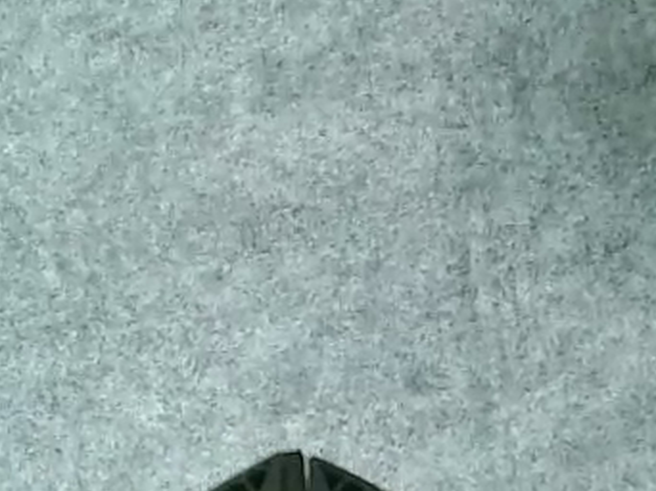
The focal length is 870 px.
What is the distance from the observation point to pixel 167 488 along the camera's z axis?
0.267 metres

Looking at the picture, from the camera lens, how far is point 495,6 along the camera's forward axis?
0.791ft

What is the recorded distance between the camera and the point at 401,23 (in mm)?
247

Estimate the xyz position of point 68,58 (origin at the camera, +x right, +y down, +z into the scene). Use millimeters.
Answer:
(-78, -56, 269)

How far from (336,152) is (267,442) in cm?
8.8

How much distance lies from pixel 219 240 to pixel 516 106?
0.094 metres

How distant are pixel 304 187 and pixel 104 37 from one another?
0.075 metres

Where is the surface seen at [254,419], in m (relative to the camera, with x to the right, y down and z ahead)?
(-0.022, 0.052, 0.260)

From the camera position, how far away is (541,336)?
0.783 feet

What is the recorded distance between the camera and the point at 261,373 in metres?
0.259

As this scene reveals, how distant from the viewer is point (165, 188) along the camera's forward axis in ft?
0.869

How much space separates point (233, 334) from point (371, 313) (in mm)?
43

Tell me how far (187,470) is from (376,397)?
2.55 inches

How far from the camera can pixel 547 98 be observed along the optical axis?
0.781 ft

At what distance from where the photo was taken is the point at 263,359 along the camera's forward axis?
0.259 m

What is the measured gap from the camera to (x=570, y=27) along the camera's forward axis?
23.6 cm

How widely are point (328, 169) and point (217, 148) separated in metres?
0.034

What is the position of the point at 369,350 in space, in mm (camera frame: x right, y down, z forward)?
(12, 30, 251)
